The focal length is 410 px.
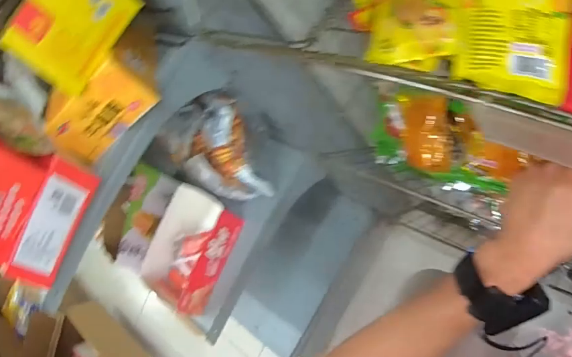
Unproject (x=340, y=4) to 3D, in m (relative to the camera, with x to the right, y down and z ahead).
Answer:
(0.066, -0.245, 0.540)

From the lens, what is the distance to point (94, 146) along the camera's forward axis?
0.48 meters

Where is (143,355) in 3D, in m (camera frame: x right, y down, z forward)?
(-0.546, 0.610, 1.327)

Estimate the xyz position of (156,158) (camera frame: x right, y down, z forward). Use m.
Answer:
(-0.262, -0.041, 0.800)

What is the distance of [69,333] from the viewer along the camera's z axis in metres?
1.32

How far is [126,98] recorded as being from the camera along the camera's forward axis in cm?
46.3

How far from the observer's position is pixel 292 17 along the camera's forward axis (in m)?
0.54

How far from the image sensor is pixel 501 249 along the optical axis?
0.31 metres

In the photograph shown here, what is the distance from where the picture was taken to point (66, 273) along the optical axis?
491 mm

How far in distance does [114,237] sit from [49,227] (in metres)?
0.36

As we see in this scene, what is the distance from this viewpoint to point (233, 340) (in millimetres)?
1233

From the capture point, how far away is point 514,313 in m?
0.33

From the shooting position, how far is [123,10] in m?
0.41
